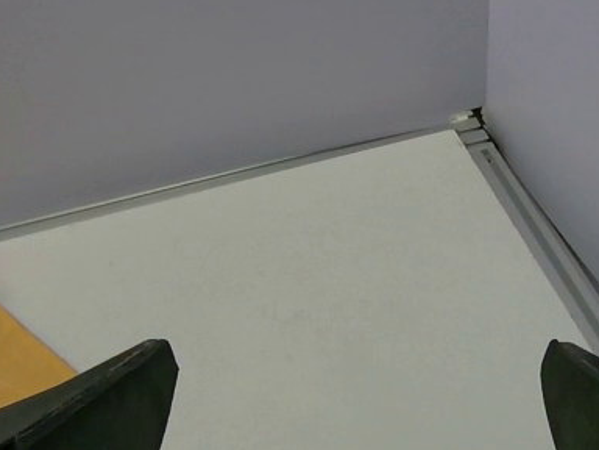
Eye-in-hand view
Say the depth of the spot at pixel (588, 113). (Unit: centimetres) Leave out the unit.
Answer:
54.4
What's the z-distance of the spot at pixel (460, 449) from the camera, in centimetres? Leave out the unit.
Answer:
46.9
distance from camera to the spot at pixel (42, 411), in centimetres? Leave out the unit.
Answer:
9.8
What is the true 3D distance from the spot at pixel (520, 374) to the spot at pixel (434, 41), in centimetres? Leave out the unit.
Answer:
41.5
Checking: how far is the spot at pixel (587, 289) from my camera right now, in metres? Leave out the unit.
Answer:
0.566
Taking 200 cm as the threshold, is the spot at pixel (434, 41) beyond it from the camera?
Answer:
No.
